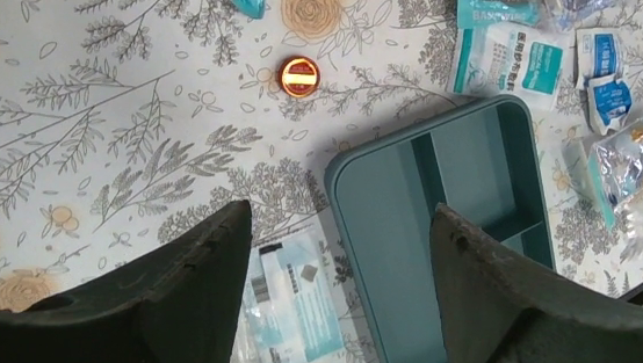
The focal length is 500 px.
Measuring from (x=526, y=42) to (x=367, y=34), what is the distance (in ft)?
0.42

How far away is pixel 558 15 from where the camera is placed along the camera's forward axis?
13.88 inches

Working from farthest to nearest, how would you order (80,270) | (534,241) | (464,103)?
1. (534,241)
2. (464,103)
3. (80,270)

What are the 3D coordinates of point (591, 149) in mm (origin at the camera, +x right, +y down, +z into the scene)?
(227, -27, 407)

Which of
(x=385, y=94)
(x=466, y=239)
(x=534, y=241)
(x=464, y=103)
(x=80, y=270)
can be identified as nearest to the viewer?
(x=466, y=239)

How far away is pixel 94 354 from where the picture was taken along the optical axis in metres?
0.06

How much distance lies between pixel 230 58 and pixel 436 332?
0.26m

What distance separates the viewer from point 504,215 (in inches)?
15.45

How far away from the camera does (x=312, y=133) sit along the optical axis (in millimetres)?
328

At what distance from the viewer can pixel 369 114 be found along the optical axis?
337 mm

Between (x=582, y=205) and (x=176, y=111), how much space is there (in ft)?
1.11

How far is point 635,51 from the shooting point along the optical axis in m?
0.40

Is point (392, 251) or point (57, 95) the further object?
point (392, 251)

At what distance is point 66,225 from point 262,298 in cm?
12.9

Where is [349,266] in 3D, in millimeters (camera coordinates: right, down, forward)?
(21, 60, 361)

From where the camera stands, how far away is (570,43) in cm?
37.6

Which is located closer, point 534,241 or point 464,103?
point 464,103

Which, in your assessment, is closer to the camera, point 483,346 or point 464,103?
point 483,346

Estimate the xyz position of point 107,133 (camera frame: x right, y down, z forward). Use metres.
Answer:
(-0.122, -0.028, 0.289)

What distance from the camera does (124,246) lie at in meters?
0.31

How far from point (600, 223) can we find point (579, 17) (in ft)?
0.61

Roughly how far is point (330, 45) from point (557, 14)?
177mm

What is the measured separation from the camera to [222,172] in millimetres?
316
